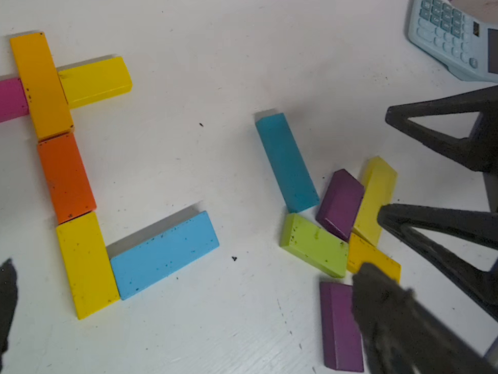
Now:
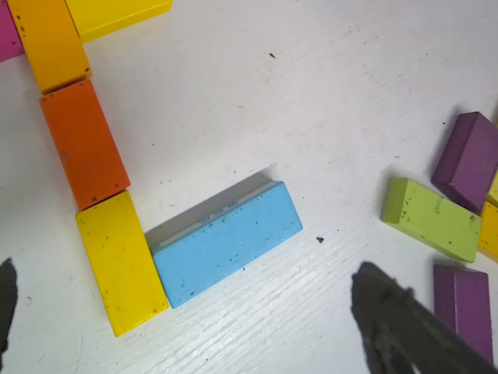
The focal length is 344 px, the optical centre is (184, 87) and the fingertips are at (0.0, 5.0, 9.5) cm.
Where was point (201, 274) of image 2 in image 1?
[145, 274]
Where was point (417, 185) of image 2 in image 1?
[302, 218]
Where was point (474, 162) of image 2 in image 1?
[342, 204]
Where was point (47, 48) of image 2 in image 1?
[45, 111]
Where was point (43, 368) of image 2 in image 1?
[20, 350]
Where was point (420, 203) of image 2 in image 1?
[304, 231]
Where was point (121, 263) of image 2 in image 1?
[86, 263]
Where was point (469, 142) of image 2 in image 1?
[338, 190]
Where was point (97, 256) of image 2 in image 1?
[69, 257]
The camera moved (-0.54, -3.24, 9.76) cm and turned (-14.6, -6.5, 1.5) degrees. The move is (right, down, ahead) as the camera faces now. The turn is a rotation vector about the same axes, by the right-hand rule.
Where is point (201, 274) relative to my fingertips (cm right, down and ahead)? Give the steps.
In image 1: (145, 274)
Lens distortion: small
Corrected for the turn = (145, 274) rotated by (14.6, 6.5, -1.5) degrees = (190, 172)
Disparity in y = 172 - 274 = -102 px
Pixels from centre = 172 - 87 = 85 px
Depth = (focal length · move down - pixels from centre · move ahead) / disparity = (344 · (-3.24) - 85 · 9.76) / (-102) = (-1114.56 - 829.6) / (-102) = -1944.16 / (-102) = 19.1 cm
Right of the camera ≈ 1.0 cm
Down from the camera ≈ 9.8 cm
From the fingertips = (right, down, depth) - fingertips = (1.0, 9.8, 19.1) - (0.0, 5.0, 9.5) = (1.0, 4.8, 9.6) cm
Would closing now pinch that exact spot? no
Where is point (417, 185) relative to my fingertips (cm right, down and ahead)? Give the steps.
In image 1: (302, 218)
Lens distortion: small
Corrected for the turn = (302, 218) rotated by (14.6, 6.5, -1.5) degrees = (341, 125)
Disparity in x = 341 - 417 = -76 px
Pixels from centre = 341 - 184 = 157 px
Depth = (focal length · move right - pixels from centre · move ahead) / disparity = (344 · (-0.54) - 157 · 9.76) / (-76) = (-185.76 - 1532.32) / (-76) = -1718.08 / (-76) = 22.6 cm
Right of the camera ≈ 15.4 cm
Down from the camera ≈ 6.0 cm
From the fingertips = (right, down, depth) - fingertips = (15.4, 6.0, 22.6) - (0.0, 5.0, 9.5) = (15.4, 1.0, 13.1) cm
Would closing now pinch that exact spot? no
